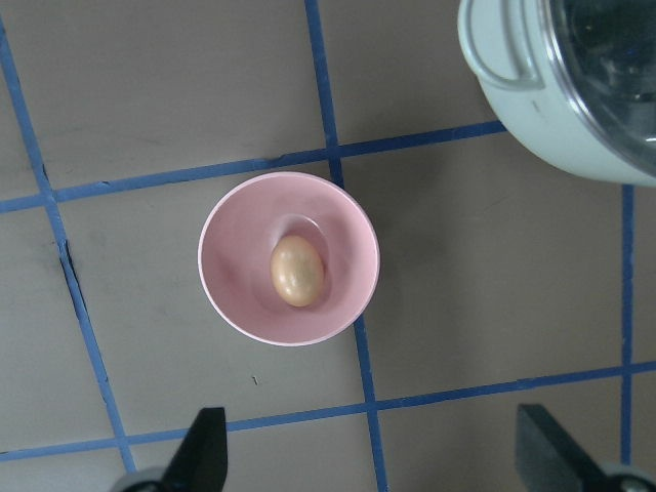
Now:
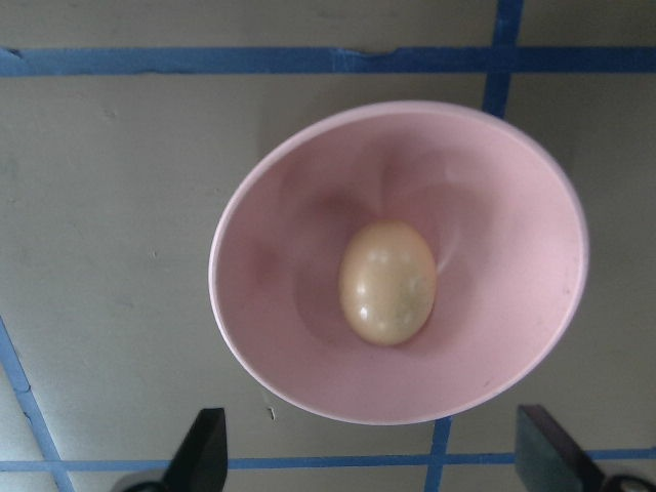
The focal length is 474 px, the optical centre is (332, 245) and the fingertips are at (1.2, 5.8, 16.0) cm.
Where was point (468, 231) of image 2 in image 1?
[338, 239]
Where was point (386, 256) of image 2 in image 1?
[290, 254]
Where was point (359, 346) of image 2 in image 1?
[292, 314]
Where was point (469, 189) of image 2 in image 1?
[330, 217]
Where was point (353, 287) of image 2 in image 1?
[278, 276]
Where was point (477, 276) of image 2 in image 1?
[350, 264]
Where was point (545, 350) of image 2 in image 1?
[373, 288]
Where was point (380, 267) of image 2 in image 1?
[287, 260]
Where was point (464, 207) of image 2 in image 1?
[332, 227]
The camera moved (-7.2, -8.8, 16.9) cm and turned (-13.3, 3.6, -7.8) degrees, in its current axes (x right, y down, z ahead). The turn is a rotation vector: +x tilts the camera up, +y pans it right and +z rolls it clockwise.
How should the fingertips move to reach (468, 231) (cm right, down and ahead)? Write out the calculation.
Match in image 1: (338, 239)
Lens distortion: small
Without the rotation = (338, 239) rotated by (13.3, -3.6, 7.8) degrees = (316, 126)
Disparity in x = 316 - 468 = -152 px
Pixels from centre = 316 - 332 = -16 px
Depth = (focal length · move right - pixels from centre · move ahead) / disparity = (474 · (-7.2) - (-16) · 16.9) / (-152) = (-3412.8 - (-270.4)) / (-152) = -3142.4 / (-152) = 20.7 cm
Right of the camera = (x - centre x) · depth / focal length = (468 - 332) · 20.7 / 474 = 5.9 cm
Down from the camera = (y - centre y) · depth / focal length = (231 - 245) · 20.7 / 474 = -0.6 cm
Offset = (right, down, depth) - fingertips = (5.9, -0.6, 20.7) - (1.2, 5.8, 16.0) = (4.7, -6.4, 4.7) cm
Between the fingers? no
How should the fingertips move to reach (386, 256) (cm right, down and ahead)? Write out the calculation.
Match in image 1: (290, 254)
Lens distortion: small
Without the rotation = (290, 254) rotated by (13.3, -3.6, 7.8) degrees = (265, 134)
Disparity in y = 134 - 256 = -122 px
Pixels from centre = 134 - 245 = -111 px
Depth = (focal length · move down - pixels from centre · move ahead) / disparity = (474 · (-8.8) - (-111) · 16.9) / (-122) = (-4171.2 - (-1875.9)) / (-122) = -2295.3 / (-122) = 18.8 cm
Right of the camera = (x - centre x) · depth / focal length = (386 - 332) · 18.8 / 474 = 2.1 cm
Down from the camera = (y - centre y) · depth / focal length = (256 - 245) · 18.8 / 474 = 0.4 cm
Offset = (right, down, depth) - fingertips = (2.1, 0.4, 18.8) - (1.2, 5.8, 16.0) = (0.9, -5.4, 2.8) cm
Between the fingers? no
